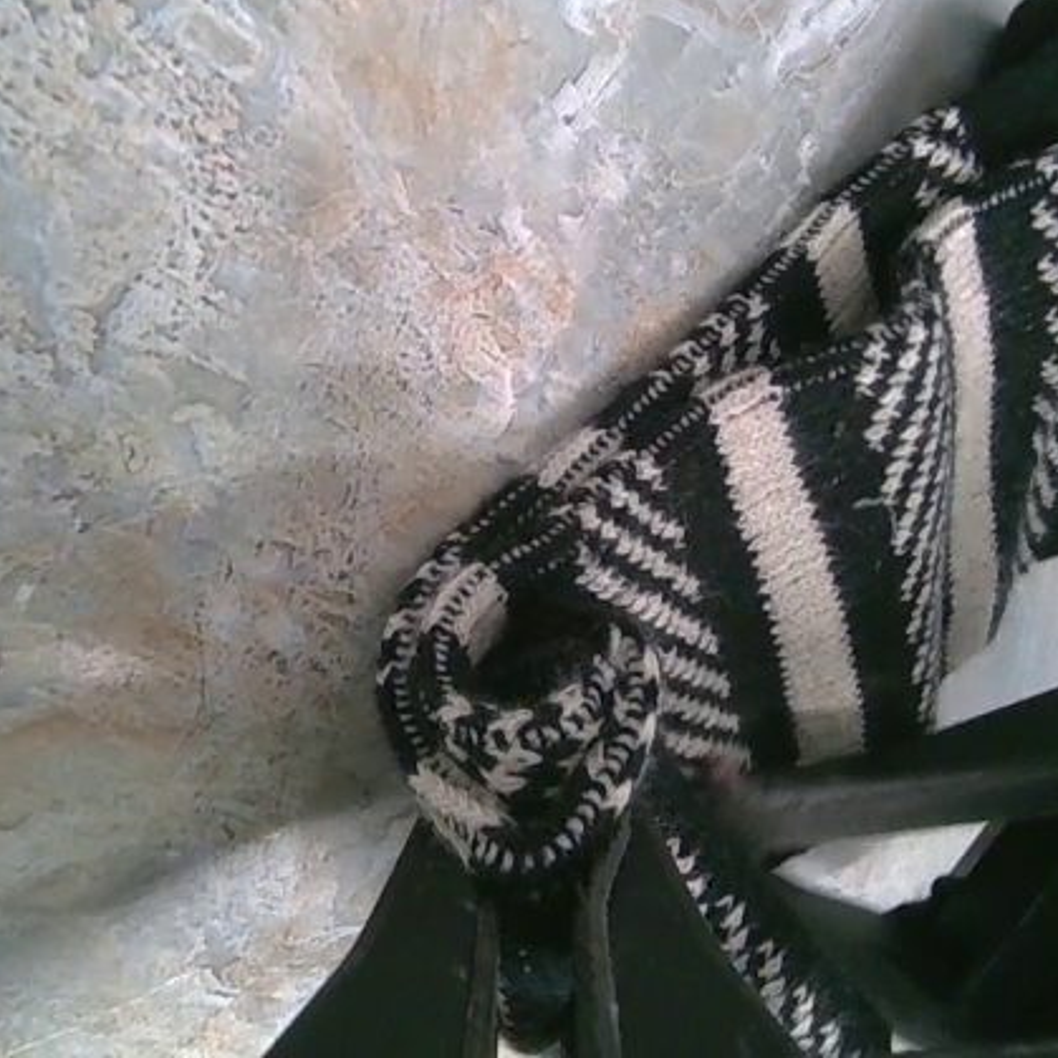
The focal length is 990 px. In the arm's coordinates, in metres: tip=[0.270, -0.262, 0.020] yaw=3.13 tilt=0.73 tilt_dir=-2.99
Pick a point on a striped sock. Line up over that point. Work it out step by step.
Striped sock: at (847, 478)
Where the gripper would land: (446, 735)
Error right in the image ≈ 0.048 m
Error up in the image ≈ 0.021 m
Image right, in the arm's axes = (cos(yaw), sin(yaw)) = (cos(3.13), sin(3.13)) = (-1.000, 0.012)
Image up, in the arm's axes = (-sin(yaw), cos(yaw)) = (-0.012, -1.000)
Move = error right * image right + error up * image up = 0.048 * (-1.000, 0.012) + 0.021 * (-0.012, -1.000) = (-0.048, -0.020) m
New position = tip + move = (0.270, -0.262) + (-0.048, -0.020) = (0.222, -0.282) m
Distance to move = sqrt((-0.048)^2 + (-0.020)^2) = 0.052 m
Lined up before moving (within 0.02 m)? 0.052 >= 0.02, so no
